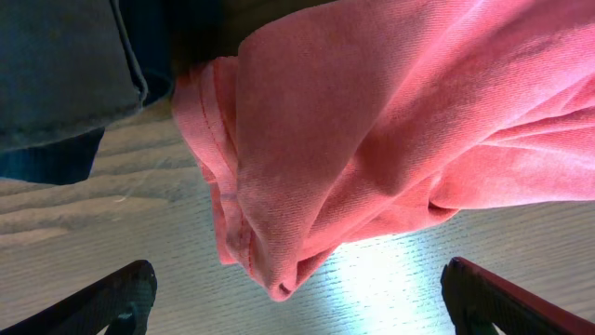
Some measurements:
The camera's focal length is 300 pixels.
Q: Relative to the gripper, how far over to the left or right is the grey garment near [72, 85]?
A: Estimate: 4.1 centimetres to the left.
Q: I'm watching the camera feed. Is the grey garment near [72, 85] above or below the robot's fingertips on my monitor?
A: The grey garment near [72, 85] appears above the robot's fingertips in the photo.
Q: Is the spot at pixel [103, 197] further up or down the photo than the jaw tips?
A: The spot at pixel [103, 197] is further up in the photo.
